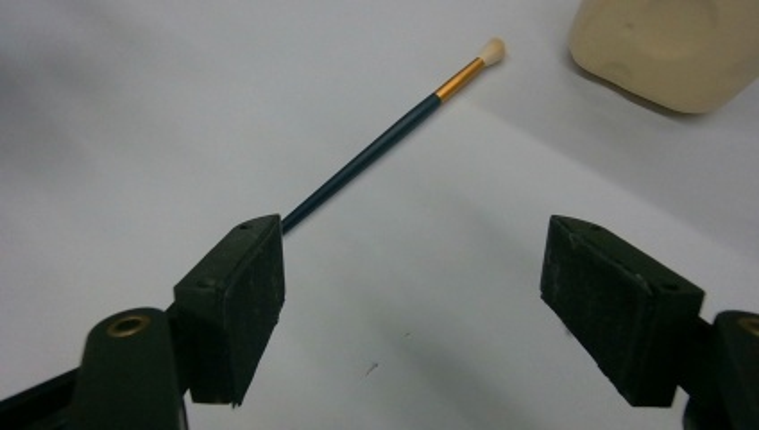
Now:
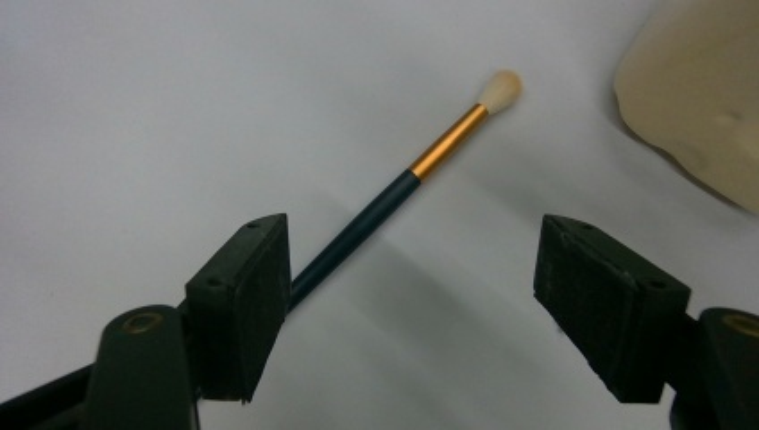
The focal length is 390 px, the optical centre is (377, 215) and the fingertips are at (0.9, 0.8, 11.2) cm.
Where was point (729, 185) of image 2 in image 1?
[651, 88]
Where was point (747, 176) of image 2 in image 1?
[656, 74]
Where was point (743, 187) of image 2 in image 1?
[659, 86]
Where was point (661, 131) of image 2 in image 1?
[596, 57]
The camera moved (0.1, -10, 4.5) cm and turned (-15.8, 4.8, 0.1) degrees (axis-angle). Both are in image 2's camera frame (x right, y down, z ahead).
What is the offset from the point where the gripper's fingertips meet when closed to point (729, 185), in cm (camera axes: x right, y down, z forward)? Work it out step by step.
In image 1: (651, 88)
Lens distortion: small
With the camera's turn undone = (651, 88) rotated by (15.8, -4.8, -0.1) degrees = (638, -35)
Shift in y = -35 - 185 = -220 px
Pixels from centre = -35 - 215 = -250 px
Depth = (focal length · move down - pixels from centre · move ahead) / shift = (390 · (-10) - (-250) · 4.5) / (-220) = (-3900 - (-1125)) / (-220) = -2775 / (-220) = 12.6 cm
Right of the camera = (x - centre x) · depth / focal length = (729 - 377) · 12.6 / 390 = 11.4 cm
Down from the camera = (y - centre y) · depth / focal length = (185 - 215) · 12.6 / 390 = -1.0 cm
Offset = (right, down, depth) - fingertips = (11.4, -1.0, 12.6) - (0.9, 0.8, 11.2) = (10.5, -1.8, 1.4) cm
Is that point where the fingertips would close? no
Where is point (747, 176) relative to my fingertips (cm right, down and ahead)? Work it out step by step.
In image 1: (656, 74)
Lens distortion: small
With the camera's turn undone = (656, 74) rotated by (15.8, -4.8, -0.1) degrees = (646, -52)
Shift in y = -52 - 176 = -228 px
Pixels from centre = -52 - 215 = -267 px
Depth = (focal length · move down - pixels from centre · move ahead) / shift = (390 · (-10) - (-267) · 4.5) / (-228) = (-3900 - (-1201.5)) / (-228) = -2698.5 / (-228) = 11.8 cm
Right of the camera = (x - centre x) · depth / focal length = (747 - 377) · 11.8 / 390 = 11.2 cm
Down from the camera = (y - centre y) · depth / focal length = (176 - 215) · 11.8 / 390 = -1.2 cm
Offset = (right, down, depth) - fingertips = (11.2, -1.2, 11.8) - (0.9, 0.8, 11.2) = (10.3, -2.0, 0.6) cm
Is that point where the fingertips would close? no
